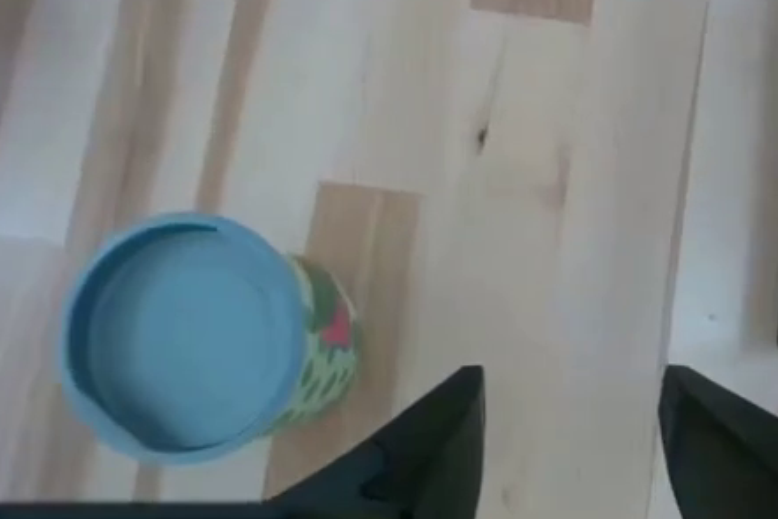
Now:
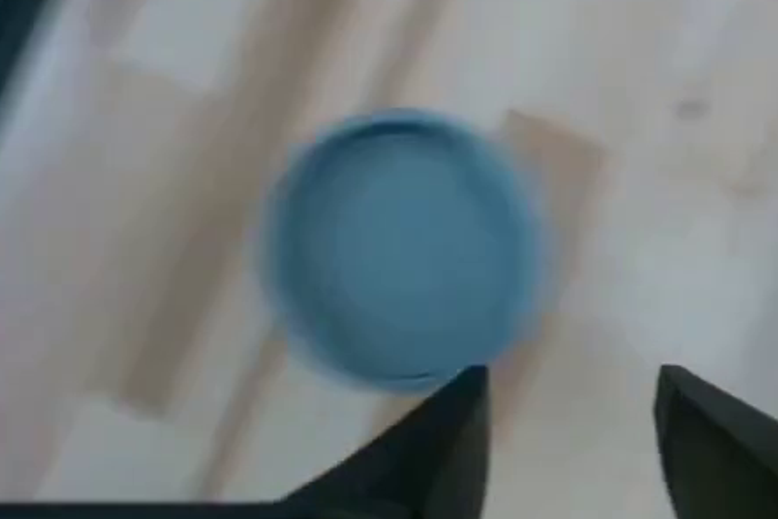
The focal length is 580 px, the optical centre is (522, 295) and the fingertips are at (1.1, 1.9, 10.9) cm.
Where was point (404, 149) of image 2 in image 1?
[188, 246]
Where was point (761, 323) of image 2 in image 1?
[599, 309]
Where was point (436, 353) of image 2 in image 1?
[227, 420]
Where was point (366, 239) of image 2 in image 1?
[155, 336]
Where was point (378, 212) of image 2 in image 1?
[161, 309]
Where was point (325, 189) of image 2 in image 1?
[122, 291]
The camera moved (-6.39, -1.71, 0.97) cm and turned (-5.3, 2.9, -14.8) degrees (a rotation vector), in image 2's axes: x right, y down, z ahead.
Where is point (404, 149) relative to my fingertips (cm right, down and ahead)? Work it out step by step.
In image 1: (188, 246)
Lens distortion: small
With the camera's turn undone = (188, 246) rotated by (5.3, -2.9, 14.8) degrees = (173, 97)
Disparity in x = 173 - 404 = -231 px
Pixels from centre = 173 - 522 = -349 px
Depth = (focal length * move right - pixels from centre * move ahead) / disparity = (580 * (-6.39) - (-349) * 0.97) / (-231) = (-3706.2 - (-338.53)) / (-231) = -3367.67 / (-231) = 14.6 cm
Right of the camera = (x - centre x) * depth / focal length = (404 - 522) * 14.6 / 580 = -3.0 cm
Down from the camera = (y - centre y) * depth / focal length = (149 - 295) * 14.6 / 580 = -3.7 cm
From the fingertips = (right, down, depth) - fingertips = (-3.0, -3.7, 14.6) - (1.1, 1.9, 10.9) = (-4.1, -5.6, 3.7) cm
If I closed now, would that point be between the fingertips? no
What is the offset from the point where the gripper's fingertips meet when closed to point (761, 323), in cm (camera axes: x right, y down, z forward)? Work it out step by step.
In image 1: (599, 309)
Lens distortion: small
With the camera's turn undone = (599, 309) rotated by (5.3, -2.9, 14.8) degrees = (570, 271)
Disparity in x = 570 - 761 = -191 px
Pixels from centre = 570 - 522 = 48 px
Depth = (focal length * move right - pixels from centre * move ahead) / disparity = (580 * (-6.39) - 48 * 0.97) / (-191) = (-3706.2 - 46.56) / (-191) = -3752.76 / (-191) = 19.6 cm
Right of the camera = (x - centre x) * depth / focal length = (761 - 522) * 19.6 / 580 = 8.1 cm
Down from the camera = (y - centre y) * depth / focal length = (323 - 295) * 19.6 / 580 = 0.9 cm
From the fingertips = (right, down, depth) - fingertips = (8.1, 0.9, 19.6) - (1.1, 1.9, 10.9) = (7.0, -1.0, 8.7) cm
If I closed now, would that point be between the fingertips? no
